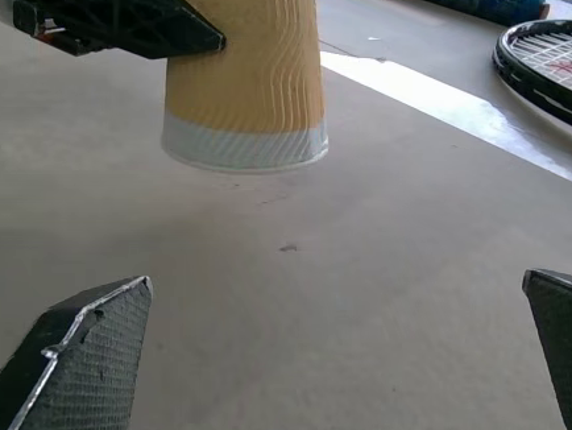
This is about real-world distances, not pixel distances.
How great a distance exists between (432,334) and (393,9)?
0.421m

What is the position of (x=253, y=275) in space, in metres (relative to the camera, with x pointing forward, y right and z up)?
(0.216, -0.013, -0.025)

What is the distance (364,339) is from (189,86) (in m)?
0.118

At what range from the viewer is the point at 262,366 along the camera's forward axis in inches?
7.00

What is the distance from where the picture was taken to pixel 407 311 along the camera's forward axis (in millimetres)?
199

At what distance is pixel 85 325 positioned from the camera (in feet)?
0.244

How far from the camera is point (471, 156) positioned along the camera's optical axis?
11.62 inches

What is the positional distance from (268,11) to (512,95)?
24.3 centimetres

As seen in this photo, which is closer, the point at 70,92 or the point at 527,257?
the point at 527,257

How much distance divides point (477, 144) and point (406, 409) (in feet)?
0.624

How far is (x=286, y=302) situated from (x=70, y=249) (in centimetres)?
9.8

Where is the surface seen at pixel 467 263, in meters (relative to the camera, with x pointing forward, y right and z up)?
(0.221, 0.078, -0.021)

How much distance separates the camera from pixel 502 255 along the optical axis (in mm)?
226

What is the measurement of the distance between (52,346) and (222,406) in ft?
0.348

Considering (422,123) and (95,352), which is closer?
(95,352)

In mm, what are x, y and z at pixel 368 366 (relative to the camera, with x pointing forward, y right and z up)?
(178, 29, -52)

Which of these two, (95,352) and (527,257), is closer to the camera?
(95,352)

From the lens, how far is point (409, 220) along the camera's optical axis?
0.246m

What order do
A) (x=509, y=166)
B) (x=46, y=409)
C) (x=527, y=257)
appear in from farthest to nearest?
1. (x=509, y=166)
2. (x=527, y=257)
3. (x=46, y=409)

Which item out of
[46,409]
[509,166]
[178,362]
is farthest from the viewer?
[509,166]

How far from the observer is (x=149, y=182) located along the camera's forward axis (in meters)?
0.267

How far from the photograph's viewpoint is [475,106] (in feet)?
1.143

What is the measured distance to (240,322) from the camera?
0.636 feet
